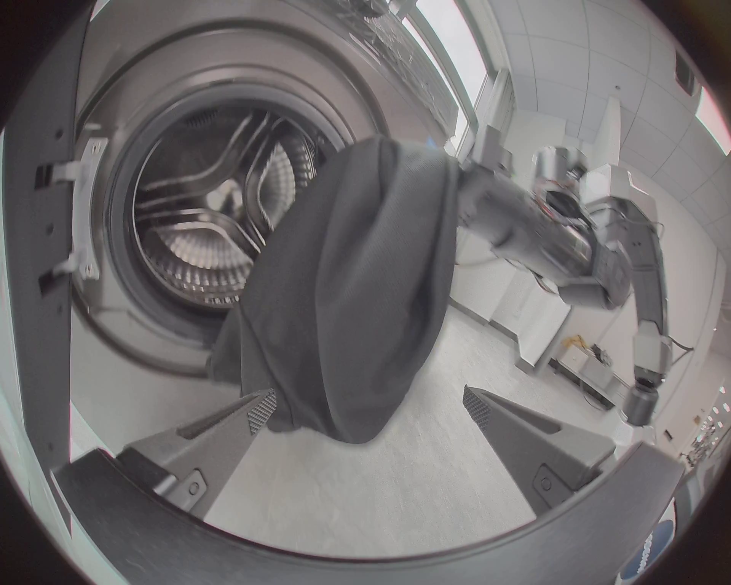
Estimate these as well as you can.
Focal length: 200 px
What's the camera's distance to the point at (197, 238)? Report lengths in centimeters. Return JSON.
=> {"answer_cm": 36.2}
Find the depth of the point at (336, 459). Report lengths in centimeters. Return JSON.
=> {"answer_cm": 39.8}
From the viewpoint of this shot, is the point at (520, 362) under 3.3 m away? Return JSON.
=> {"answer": true}
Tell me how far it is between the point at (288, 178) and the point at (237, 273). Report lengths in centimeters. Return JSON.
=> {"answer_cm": 28.2}
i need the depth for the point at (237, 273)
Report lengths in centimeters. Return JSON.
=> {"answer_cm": 46.7}
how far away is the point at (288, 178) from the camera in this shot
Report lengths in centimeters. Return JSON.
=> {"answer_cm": 44.8}
